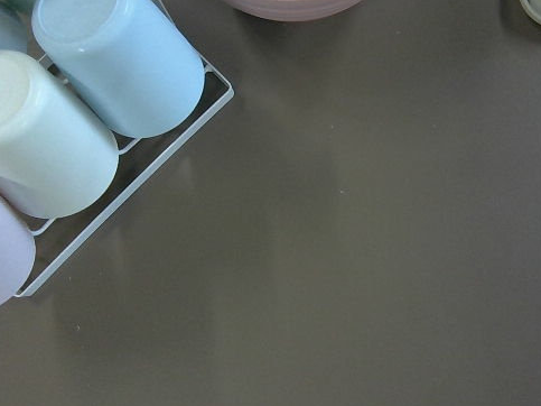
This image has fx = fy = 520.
Question: Estimate the true distance between the spot at (232, 245) and the spot at (222, 301). Round it.
Answer: 4 cm.

Question: Tell me how much more distant the spot at (232, 245) is than the spot at (109, 142). Round it.
Answer: 8 cm.

Question: the depth at the spot at (439, 113)? Round it.
Answer: 40 cm.

Question: Can you tell how far the spot at (177, 95) is from the camera? Round it.
Answer: 31 cm.

Question: Distance from the spot at (439, 113) to the spot at (215, 24)? Round it.
Answer: 19 cm.

Question: What's the camera's distance to the spot at (522, 220)? Round it.
Answer: 38 cm.

Question: Measure the straight-line distance from the spot at (522, 220) to the spot at (177, 95). Round it.
Answer: 27 cm.

